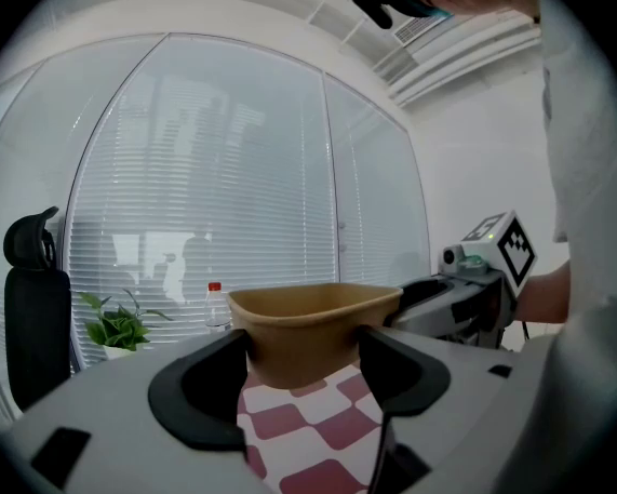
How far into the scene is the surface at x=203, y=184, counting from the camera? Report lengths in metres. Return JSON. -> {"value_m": 0.486}
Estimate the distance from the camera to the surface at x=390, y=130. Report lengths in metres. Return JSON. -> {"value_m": 1.203}
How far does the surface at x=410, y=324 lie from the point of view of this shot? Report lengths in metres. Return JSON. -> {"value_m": 0.110}
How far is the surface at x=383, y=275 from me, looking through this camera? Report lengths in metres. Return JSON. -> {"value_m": 0.902}
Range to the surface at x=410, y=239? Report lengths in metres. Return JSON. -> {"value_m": 1.111}
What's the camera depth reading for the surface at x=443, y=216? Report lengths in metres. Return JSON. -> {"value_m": 1.289}
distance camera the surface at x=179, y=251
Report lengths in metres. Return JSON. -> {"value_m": 0.434}
